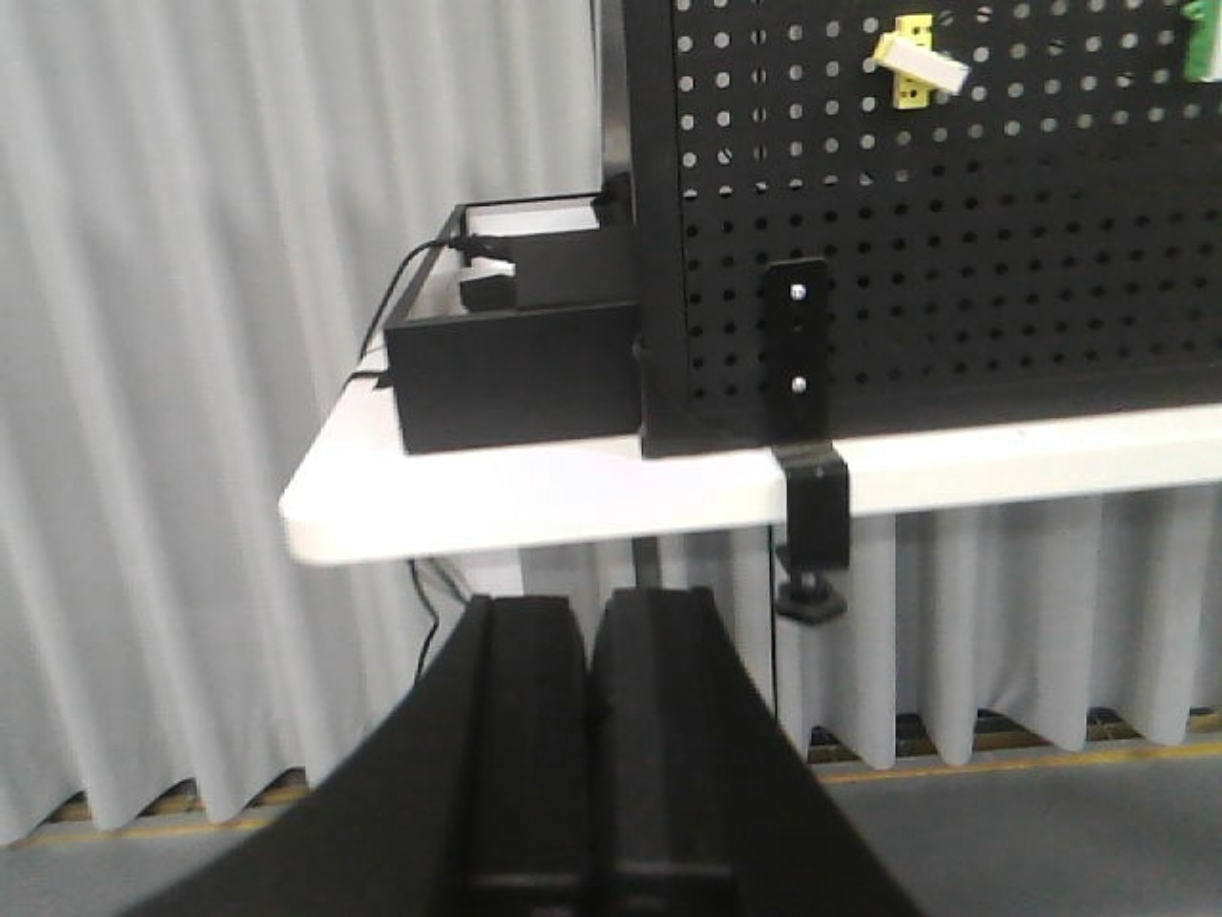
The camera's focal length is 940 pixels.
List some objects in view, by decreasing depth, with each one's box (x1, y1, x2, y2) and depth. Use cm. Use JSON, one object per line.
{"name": "black clamp", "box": [762, 260, 850, 625], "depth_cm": 44.3}
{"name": "black pegboard", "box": [626, 0, 1222, 439], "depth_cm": 44.0}
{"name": "yellow plastic part", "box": [884, 13, 934, 109], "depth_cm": 41.0}

